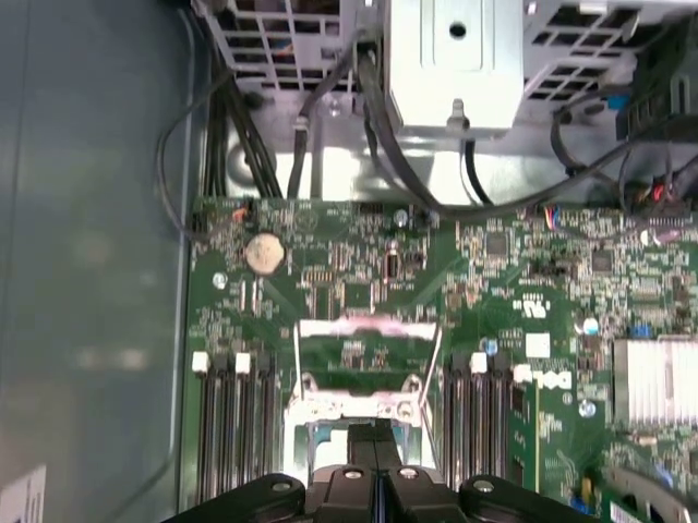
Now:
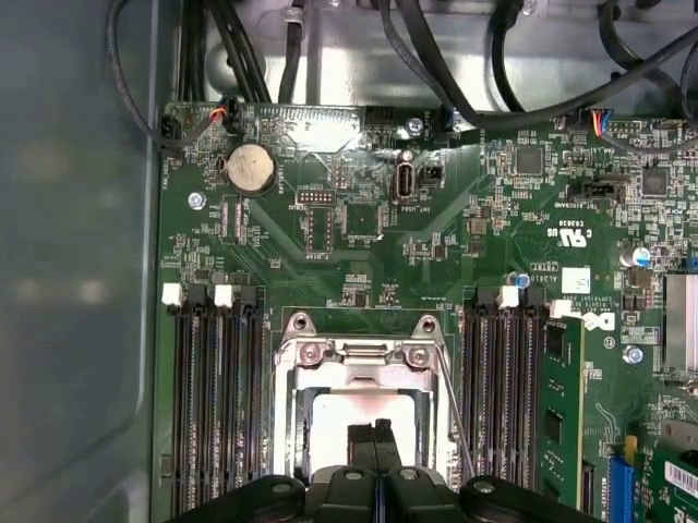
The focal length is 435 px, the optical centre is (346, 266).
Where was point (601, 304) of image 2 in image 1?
[559, 365]
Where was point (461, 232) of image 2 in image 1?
[441, 305]
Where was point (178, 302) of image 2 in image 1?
[205, 368]
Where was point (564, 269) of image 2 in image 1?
[527, 335]
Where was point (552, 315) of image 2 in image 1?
[515, 378]
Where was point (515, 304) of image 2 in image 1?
[483, 370]
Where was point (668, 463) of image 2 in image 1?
[612, 505]
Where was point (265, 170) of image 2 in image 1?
[277, 255]
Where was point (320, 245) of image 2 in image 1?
[322, 317]
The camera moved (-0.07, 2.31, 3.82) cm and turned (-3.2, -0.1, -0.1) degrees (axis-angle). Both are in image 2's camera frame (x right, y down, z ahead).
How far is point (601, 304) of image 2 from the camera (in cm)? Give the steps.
Same point in image 1: (559, 365)
Lens distortion: small
Corrected for the turn = (559, 365) rotated by (3.2, 0.1, 0.1) degrees = (557, 340)
Disparity in x = 557 - 601 = -44 px
Pixels from centre = 557 - 346 = 211 px
Depth = (focal length * move right - pixels from centre * move ahead) / disparity = (435 * (-0.07) - 211 * 3.82) / (-44) = (-30.45 - 806.02) / (-44) = -836.47 / (-44) = 19.0 cm
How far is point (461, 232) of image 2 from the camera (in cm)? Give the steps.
Same point in image 1: (441, 305)
Lens distortion: small
Corrected for the turn = (441, 305) rotated by (3.2, 0.1, 0.1) degrees = (441, 281)
Disparity in y = 281 - 232 = 49 px
Pixels from centre = 281 - 266 = 15 px
Depth = (focal length * move down - pixels from centre * move ahead) / disparity = (435 * 2.31 - 15 * 3.82) / 49 = (1004.85 - 57.3) / 49 = 947.55 / 49 = 19.3 cm
